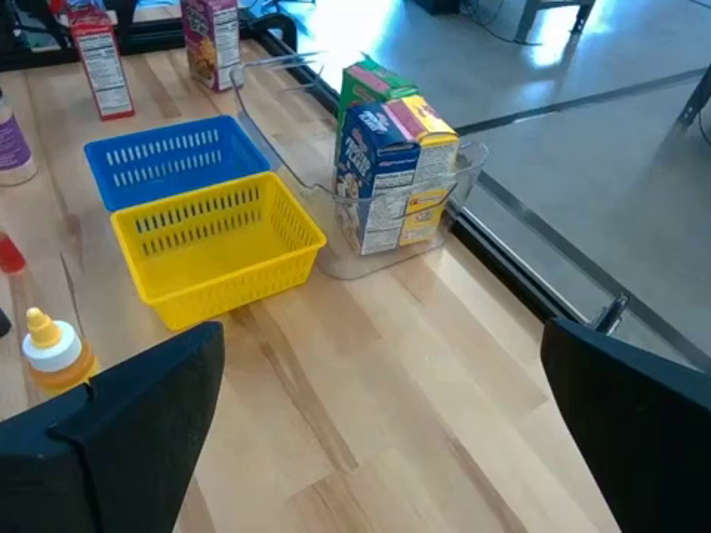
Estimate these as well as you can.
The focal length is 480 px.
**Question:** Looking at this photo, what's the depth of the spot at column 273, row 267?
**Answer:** About 39.0 centimeters from the camera.

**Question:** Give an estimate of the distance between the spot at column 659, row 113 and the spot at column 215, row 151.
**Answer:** Roughly 294.4 centimeters in a straight line.

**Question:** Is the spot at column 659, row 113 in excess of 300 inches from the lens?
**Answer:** no

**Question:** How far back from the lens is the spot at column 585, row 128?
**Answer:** Roughly 250.2 centimeters.

